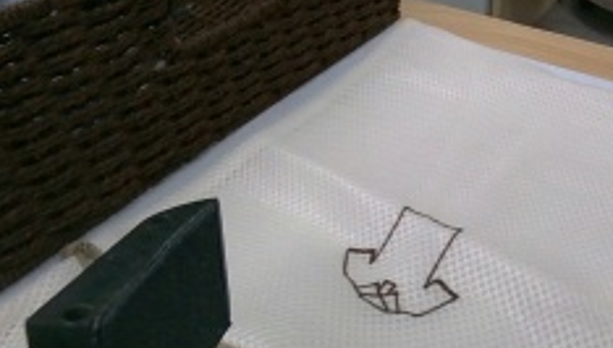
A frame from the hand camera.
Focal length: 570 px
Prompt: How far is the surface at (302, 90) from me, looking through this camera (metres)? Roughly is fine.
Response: Around 0.42 m.

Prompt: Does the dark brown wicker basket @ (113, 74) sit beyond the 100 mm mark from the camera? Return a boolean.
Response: True

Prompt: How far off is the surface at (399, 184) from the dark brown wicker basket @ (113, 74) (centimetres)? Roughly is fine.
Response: Around 16 cm.

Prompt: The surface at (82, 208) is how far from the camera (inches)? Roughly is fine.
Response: Around 13 in.

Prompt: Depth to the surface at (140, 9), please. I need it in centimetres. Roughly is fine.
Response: Around 31 cm.

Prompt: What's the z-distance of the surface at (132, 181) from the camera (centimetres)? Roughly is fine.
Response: Around 34 cm.

